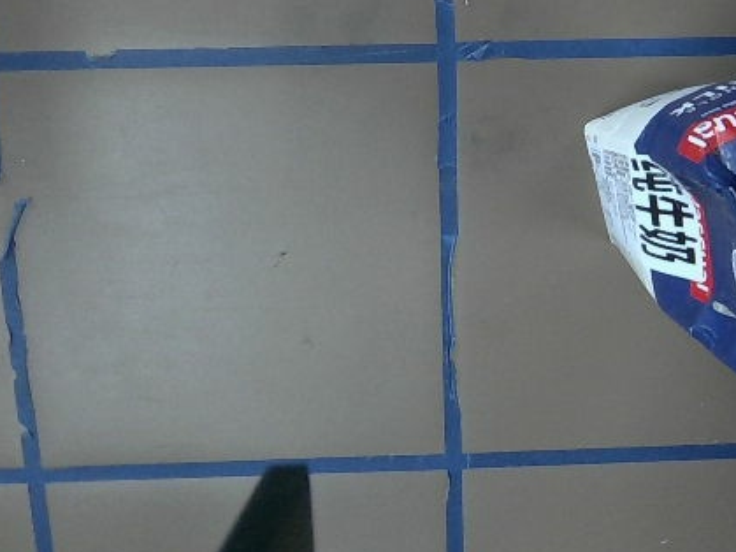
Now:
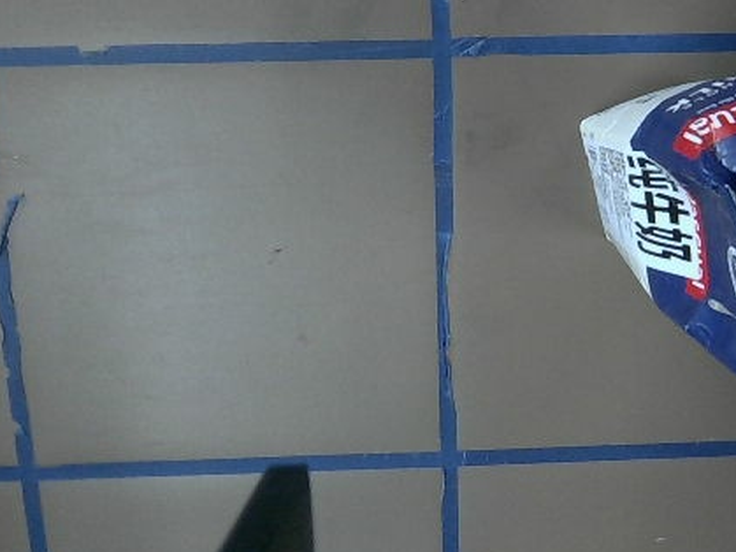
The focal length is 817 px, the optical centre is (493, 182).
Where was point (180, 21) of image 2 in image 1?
[186, 26]
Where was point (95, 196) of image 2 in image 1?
[102, 199]
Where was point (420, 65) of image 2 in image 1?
[425, 69]
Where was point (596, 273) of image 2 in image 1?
[600, 276]
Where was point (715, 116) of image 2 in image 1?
[719, 120]
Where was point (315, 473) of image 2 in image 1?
[316, 475]
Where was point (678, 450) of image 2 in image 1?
[682, 453]
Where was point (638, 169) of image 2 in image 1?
[642, 172]
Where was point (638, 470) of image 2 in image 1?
[642, 472]
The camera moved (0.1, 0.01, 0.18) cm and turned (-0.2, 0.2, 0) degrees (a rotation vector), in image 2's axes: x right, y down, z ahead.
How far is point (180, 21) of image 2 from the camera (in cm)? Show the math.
In image 1: (186, 26)
Lens distortion: small
With the camera's turn undone = (186, 26) rotated by (0.2, -0.2, 0) degrees = (183, 23)
Disparity in x = 183 - 180 = 3 px, too small to triangulate
Depth by eye ≈ 42.6 cm
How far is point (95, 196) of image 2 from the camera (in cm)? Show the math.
In image 1: (102, 199)
Lens distortion: small
With the camera's turn undone = (102, 199) rotated by (0.2, -0.2, 0) degrees = (99, 196)
Disparity in x = 99 - 95 = 4 px, too small to triangulate
Depth by eye ≈ 44.3 cm
